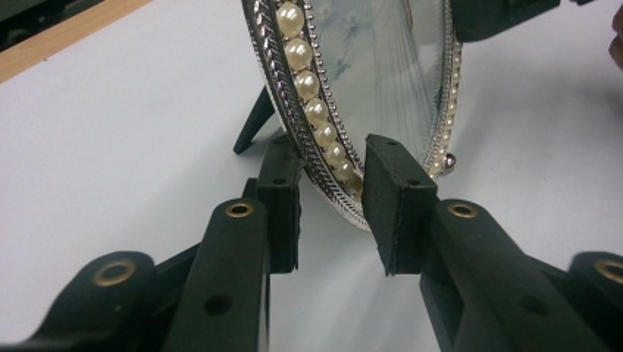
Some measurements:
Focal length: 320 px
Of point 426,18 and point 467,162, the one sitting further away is point 467,162.
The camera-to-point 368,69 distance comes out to 0.120 m.
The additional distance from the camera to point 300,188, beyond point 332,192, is 0.082 m.
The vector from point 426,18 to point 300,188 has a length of 0.106 m.
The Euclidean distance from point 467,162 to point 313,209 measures 0.098 m.
